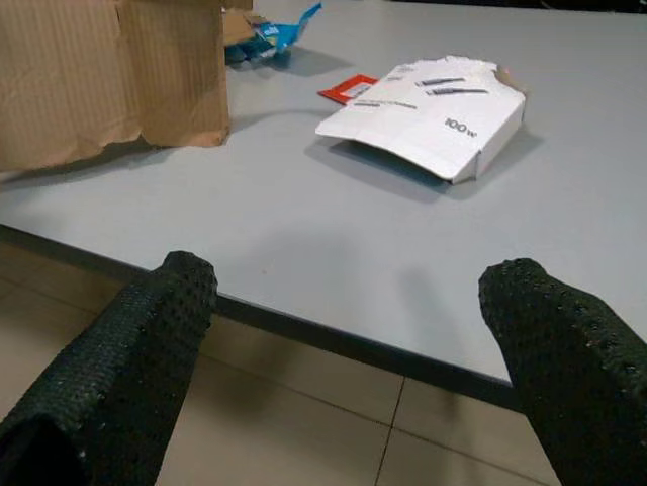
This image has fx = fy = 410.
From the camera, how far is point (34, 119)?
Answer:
roughly 232 mm
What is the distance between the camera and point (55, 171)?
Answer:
roughly 246 mm
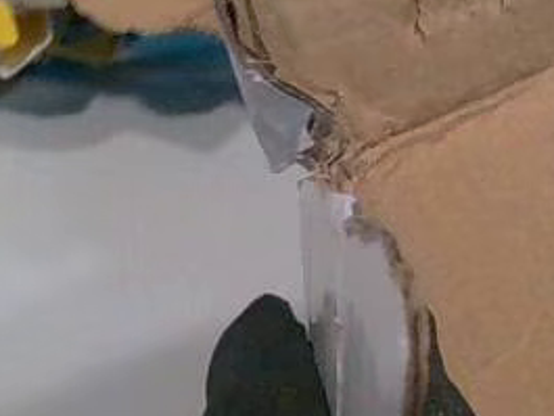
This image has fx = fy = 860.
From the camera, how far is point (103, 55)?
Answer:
roughly 266 mm
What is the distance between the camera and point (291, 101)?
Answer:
roughly 111 mm
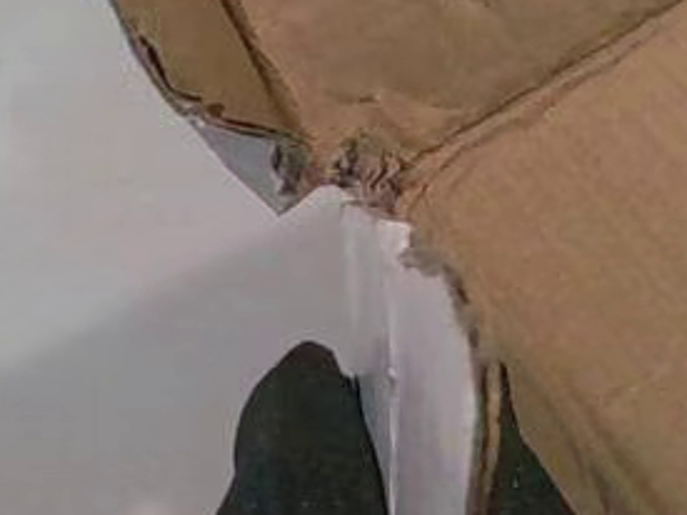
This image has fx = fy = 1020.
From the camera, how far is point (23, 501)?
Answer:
roughly 148 mm
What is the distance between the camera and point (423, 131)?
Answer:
roughly 120 mm
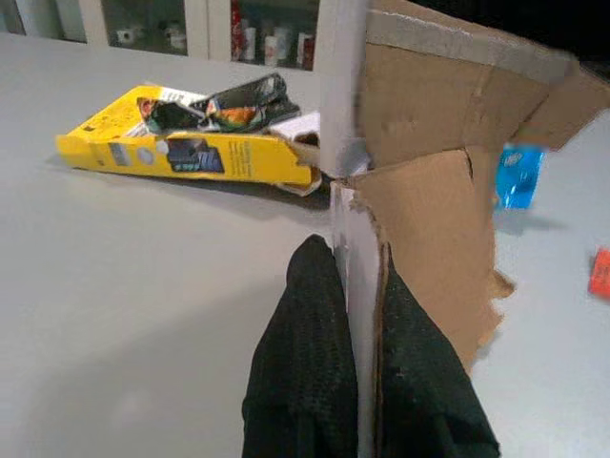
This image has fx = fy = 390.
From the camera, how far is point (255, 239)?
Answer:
roughly 251 mm
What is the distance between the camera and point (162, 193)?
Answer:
roughly 284 mm
